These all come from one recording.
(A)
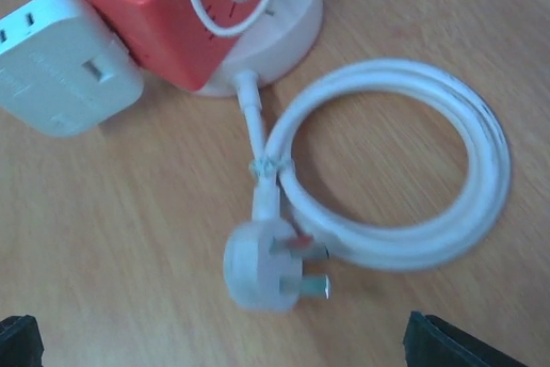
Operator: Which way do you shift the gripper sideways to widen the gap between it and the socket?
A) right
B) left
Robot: A)
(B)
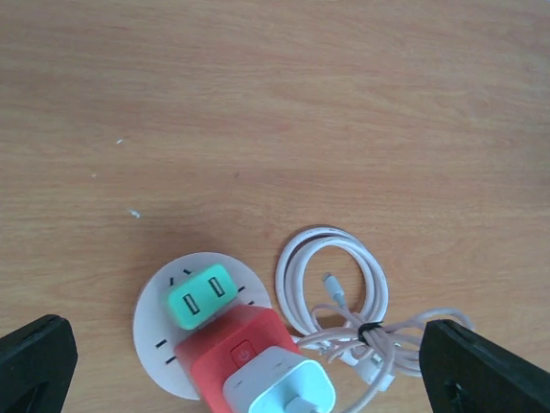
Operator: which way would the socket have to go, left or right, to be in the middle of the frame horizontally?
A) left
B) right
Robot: B)
